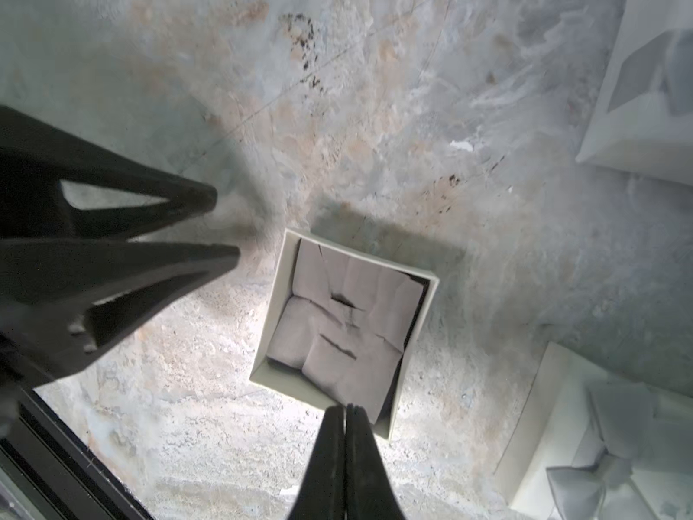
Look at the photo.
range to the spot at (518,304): 5.9 in.
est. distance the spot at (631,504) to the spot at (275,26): 10.8 in.
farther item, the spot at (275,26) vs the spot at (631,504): The spot at (275,26).
